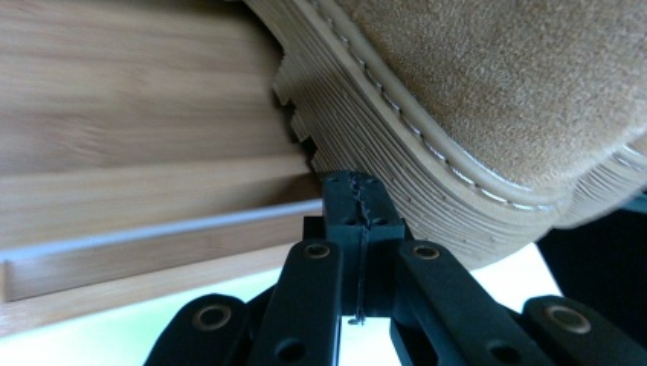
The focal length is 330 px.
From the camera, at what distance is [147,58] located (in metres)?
0.121

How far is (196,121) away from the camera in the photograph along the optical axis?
118 millimetres

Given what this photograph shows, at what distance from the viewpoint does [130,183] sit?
97 mm

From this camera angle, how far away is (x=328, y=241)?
3.02 inches

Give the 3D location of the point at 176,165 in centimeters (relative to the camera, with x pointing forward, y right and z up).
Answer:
(10.6, -4.7, 0.6)

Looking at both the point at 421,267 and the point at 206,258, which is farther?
the point at 206,258

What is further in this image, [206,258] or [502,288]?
[502,288]

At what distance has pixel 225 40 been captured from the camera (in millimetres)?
141

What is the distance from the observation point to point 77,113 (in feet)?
0.334

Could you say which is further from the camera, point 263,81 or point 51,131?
point 263,81

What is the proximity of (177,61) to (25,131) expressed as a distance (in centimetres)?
5.4

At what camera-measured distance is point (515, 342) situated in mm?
50

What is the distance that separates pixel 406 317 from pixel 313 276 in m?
0.026

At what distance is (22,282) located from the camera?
0.218 metres

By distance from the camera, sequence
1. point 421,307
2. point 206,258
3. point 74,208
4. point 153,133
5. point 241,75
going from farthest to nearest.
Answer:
1. point 206,258
2. point 241,75
3. point 153,133
4. point 74,208
5. point 421,307

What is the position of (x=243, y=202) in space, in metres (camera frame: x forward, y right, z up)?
(0.110, -0.027, -0.006)

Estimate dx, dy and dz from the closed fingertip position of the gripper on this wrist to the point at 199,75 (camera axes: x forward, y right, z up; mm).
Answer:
(14, -58, 49)

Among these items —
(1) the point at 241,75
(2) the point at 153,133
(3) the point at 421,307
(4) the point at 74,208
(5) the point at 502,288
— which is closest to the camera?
(3) the point at 421,307

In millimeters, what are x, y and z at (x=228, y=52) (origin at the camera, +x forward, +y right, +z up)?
(140, -40, 55)

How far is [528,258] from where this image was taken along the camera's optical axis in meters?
0.473

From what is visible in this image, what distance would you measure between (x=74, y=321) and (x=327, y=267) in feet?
0.806

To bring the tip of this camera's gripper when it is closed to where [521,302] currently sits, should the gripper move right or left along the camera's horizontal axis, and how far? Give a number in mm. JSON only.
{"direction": "right", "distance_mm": 249}

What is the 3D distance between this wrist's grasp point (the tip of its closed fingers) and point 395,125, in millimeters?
34

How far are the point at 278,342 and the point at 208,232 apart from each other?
254mm

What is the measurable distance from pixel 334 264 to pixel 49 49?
11.7 centimetres

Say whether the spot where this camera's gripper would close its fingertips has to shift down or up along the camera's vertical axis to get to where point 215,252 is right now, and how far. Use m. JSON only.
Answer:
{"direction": "down", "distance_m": 0.051}

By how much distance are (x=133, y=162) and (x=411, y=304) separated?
89 millimetres
